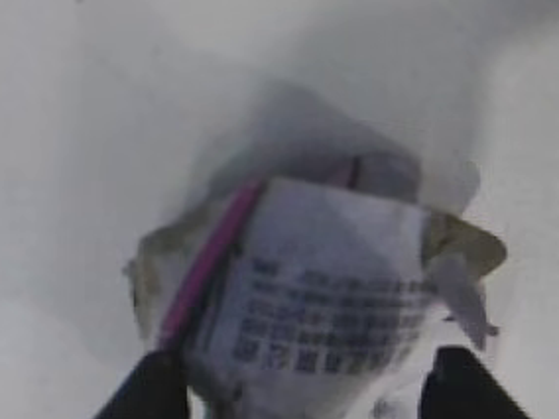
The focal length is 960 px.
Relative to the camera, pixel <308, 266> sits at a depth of 11.2 centimetres.
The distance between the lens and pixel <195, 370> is 11.3 centimetres.
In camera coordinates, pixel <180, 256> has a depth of 11.5 centimetres.
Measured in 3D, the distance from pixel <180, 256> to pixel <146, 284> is 0.6 centimetres.
